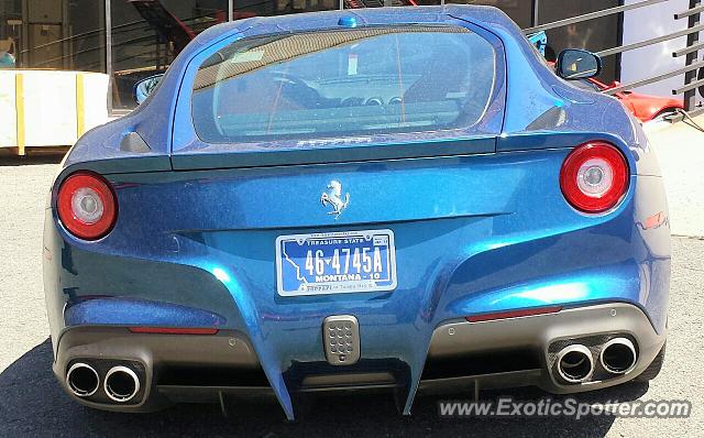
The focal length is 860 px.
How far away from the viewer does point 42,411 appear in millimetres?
3465

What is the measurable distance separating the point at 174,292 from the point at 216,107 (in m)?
0.77

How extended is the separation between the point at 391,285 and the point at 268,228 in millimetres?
399

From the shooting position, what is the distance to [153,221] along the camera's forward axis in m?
2.62

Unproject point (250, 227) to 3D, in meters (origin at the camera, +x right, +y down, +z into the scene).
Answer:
(-0.30, 0.02, 2.55)

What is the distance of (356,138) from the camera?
105 inches

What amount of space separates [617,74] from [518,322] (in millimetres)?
13771

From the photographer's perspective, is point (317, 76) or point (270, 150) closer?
point (270, 150)

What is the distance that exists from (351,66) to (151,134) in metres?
0.82

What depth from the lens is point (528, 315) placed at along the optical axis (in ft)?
8.29

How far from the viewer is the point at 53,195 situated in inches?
109

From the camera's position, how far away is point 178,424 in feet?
10.8

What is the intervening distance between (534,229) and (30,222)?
5.95m

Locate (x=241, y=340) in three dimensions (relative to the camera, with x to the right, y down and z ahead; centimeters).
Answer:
(-33, 36, 254)

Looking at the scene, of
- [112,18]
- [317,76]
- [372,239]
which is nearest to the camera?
[372,239]

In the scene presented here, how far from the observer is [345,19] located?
11.5 ft

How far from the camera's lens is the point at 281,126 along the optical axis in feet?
9.57

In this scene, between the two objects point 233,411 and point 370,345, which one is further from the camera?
point 233,411

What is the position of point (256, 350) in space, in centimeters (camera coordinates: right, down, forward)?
(-28, 39, 254)

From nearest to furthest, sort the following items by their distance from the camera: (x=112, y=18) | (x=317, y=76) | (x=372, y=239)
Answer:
(x=372, y=239), (x=317, y=76), (x=112, y=18)

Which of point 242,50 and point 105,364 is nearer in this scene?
point 105,364

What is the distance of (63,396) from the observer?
3.62 metres

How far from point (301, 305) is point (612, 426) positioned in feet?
4.49
